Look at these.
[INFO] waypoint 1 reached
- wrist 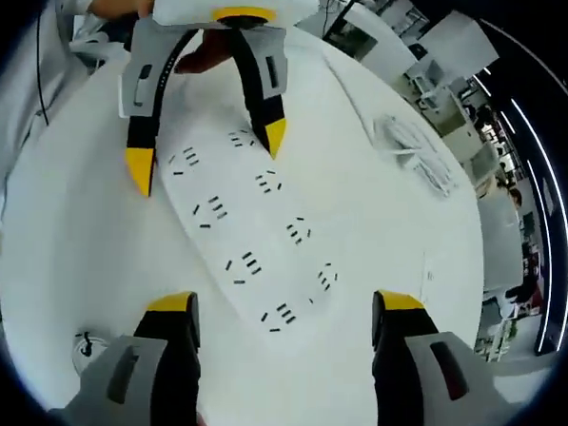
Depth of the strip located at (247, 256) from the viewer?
Depth: 13.9 centimeters.

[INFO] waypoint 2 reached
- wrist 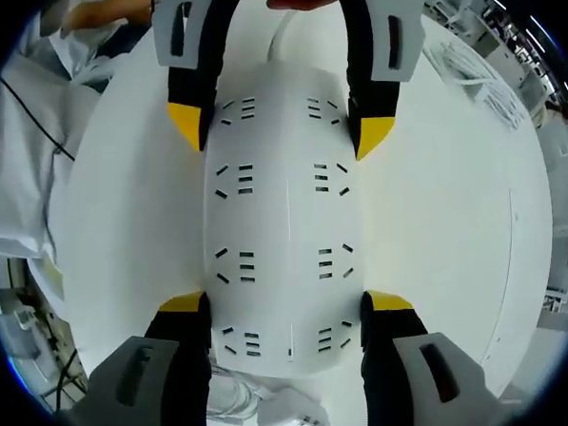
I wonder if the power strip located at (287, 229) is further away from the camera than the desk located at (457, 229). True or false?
False

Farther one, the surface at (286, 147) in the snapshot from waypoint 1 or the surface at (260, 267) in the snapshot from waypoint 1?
the surface at (286, 147) in the snapshot from waypoint 1

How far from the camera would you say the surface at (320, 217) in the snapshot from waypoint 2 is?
It's about 10.5 centimeters away.

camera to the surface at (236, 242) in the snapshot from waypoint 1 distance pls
About 13.8 centimeters from the camera.

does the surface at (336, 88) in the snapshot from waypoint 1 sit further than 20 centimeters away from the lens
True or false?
True

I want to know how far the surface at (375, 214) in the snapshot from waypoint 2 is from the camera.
Roughly 13.2 centimeters from the viewpoint.

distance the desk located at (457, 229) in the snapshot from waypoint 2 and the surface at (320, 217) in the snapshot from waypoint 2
Around 14.5 centimeters.

